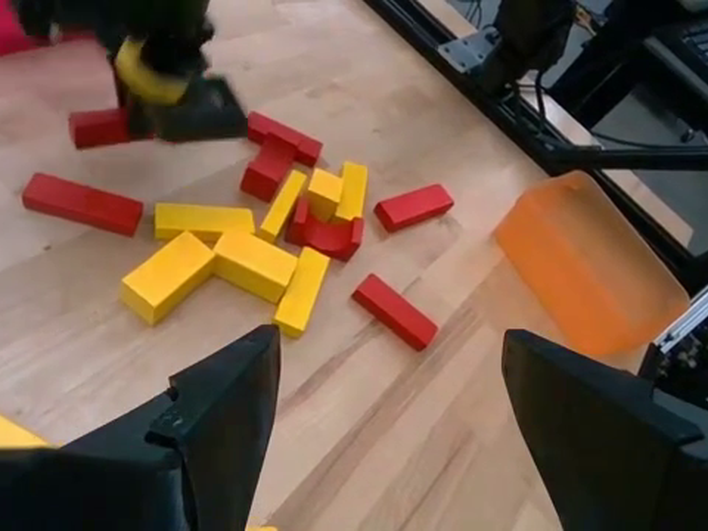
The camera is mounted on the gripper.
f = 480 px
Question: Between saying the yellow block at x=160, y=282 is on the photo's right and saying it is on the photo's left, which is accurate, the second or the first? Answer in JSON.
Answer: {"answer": "the second"}

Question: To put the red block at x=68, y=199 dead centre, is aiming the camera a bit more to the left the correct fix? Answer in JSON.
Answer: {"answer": "yes"}

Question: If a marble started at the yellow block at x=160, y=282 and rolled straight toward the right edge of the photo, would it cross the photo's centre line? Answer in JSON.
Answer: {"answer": "yes"}

